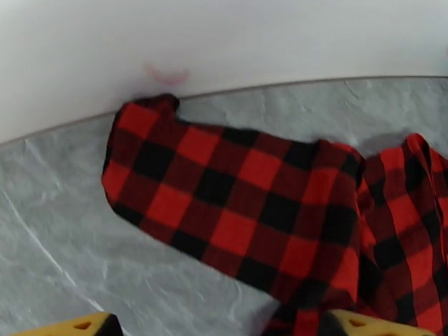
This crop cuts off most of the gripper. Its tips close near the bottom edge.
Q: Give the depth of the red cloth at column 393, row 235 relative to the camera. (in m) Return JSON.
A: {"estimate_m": 0.307}
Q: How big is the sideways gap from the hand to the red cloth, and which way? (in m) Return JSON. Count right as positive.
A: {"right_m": 0.202}
